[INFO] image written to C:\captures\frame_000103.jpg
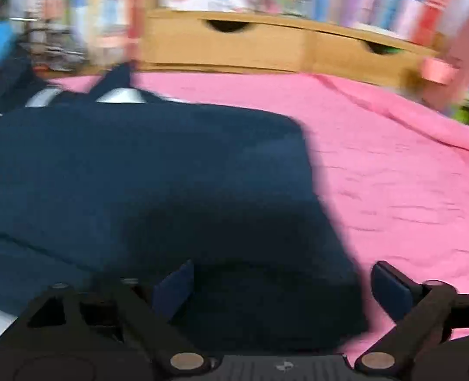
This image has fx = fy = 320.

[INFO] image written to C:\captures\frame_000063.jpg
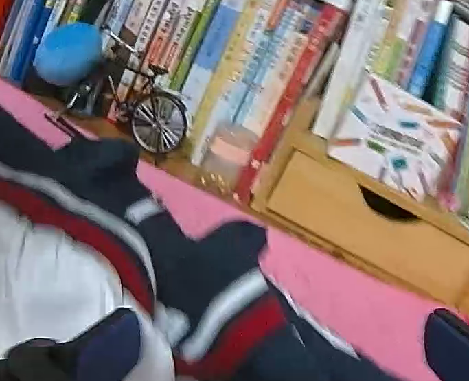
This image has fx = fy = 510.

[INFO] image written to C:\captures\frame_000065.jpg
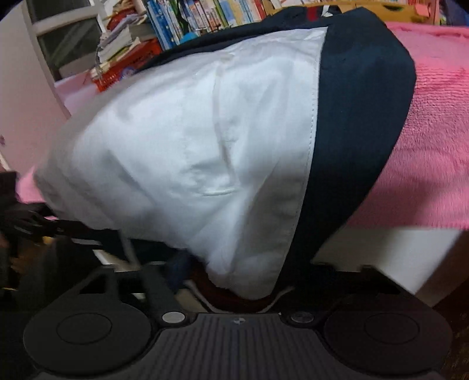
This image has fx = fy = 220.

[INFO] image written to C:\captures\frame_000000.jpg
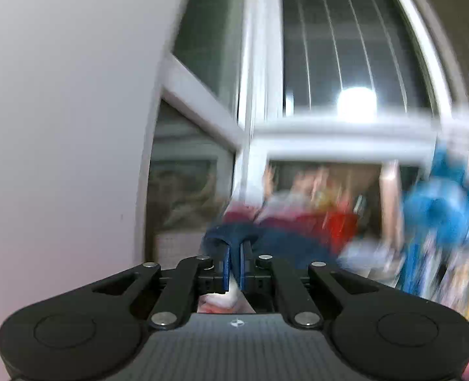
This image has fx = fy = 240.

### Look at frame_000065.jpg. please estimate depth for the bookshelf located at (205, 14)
19.1 inches

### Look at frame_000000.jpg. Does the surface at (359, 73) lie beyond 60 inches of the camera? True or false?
false

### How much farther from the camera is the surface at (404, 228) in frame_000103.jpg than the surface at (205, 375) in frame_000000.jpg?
6.4 inches

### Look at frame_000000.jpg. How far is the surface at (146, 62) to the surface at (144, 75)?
0.9 inches

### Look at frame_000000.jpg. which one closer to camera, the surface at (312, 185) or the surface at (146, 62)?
the surface at (146, 62)

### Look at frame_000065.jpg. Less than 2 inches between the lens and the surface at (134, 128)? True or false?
false

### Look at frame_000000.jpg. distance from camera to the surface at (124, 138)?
10.8 inches

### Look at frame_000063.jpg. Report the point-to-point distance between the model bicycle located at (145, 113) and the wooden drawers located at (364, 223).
10.1 inches

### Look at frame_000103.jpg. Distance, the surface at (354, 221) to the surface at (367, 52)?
13.4 inches

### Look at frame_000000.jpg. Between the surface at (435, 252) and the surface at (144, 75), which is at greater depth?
the surface at (435, 252)

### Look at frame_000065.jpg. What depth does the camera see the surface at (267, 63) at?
3.1 inches

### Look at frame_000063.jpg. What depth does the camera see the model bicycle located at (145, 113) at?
21.4 inches

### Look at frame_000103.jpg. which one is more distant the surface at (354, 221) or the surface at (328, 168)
the surface at (328, 168)

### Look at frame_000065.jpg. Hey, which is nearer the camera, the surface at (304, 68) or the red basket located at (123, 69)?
the surface at (304, 68)

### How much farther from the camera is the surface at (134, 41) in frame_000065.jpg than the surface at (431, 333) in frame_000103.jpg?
16.4 inches

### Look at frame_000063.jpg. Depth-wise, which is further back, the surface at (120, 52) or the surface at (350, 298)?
the surface at (120, 52)

